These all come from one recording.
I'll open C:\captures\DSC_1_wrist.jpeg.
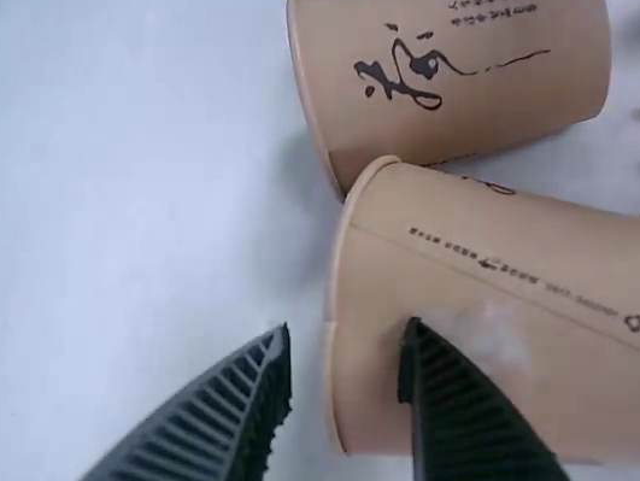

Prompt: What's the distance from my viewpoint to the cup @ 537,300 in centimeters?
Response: 10.9 centimetres

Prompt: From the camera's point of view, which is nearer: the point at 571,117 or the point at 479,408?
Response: The point at 479,408

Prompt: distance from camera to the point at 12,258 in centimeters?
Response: 28.0 centimetres

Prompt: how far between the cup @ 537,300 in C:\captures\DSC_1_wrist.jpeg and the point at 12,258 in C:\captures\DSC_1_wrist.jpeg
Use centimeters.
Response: 26.3 centimetres

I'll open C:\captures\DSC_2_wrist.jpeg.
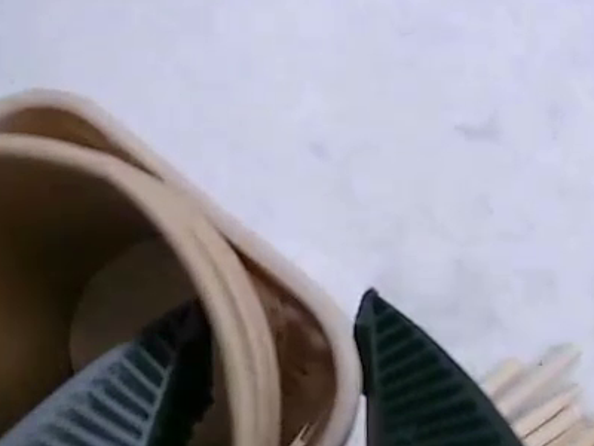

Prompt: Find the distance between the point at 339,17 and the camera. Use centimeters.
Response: 26.7 centimetres

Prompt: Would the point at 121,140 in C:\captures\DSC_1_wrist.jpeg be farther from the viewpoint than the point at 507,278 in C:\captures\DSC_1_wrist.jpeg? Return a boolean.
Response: True

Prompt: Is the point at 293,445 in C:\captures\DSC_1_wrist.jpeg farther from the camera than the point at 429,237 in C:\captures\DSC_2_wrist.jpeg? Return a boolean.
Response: False

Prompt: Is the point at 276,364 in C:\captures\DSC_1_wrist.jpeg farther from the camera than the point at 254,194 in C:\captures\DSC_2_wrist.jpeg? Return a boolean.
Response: False

